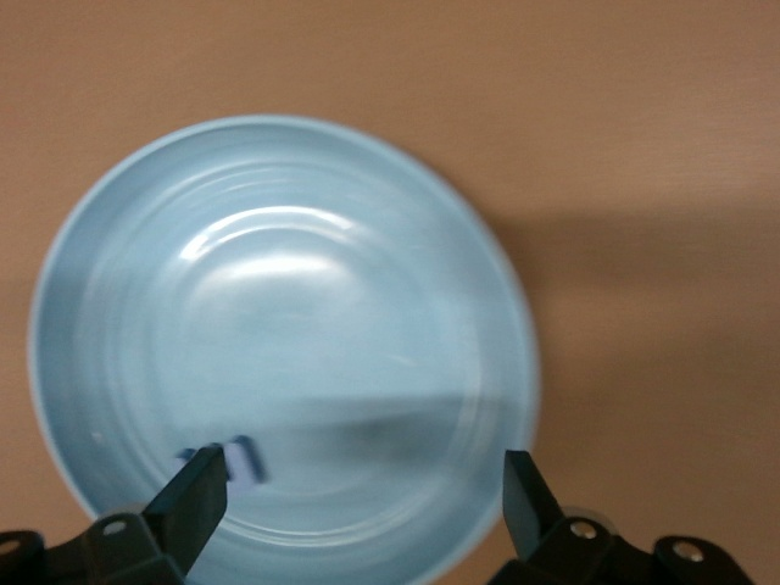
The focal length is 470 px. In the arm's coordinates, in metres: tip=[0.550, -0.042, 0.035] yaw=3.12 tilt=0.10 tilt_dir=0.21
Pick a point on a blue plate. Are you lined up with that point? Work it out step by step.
Blue plate: at (272, 289)
Going straight down, the gripper lands at: (378, 434)
Gap right in the image ≈ -0.042 m
Gap up in the image ≈ 0.062 m
Image right, in the arm's axes = (cos(yaw), sin(yaw)) = (cos(3.12), sin(3.12)) = (-1.000, 0.022)
Image up, in the arm's axes = (-sin(yaw), cos(yaw)) = (-0.022, -1.000)
Move = gap right · image right + gap up · image up = -0.042 · (-1.000, 0.022) + 0.062 · (-0.022, -1.000) = (0.041, -0.063) m
Target = tip + move = (0.550, -0.042) + (0.041, -0.063) = (0.591, -0.105) m
Distance to move = √(0.041² + (-0.063)²) = 0.075 m
Lined up (within 0.02 m)? 0.075 ≥ 0.02, so no
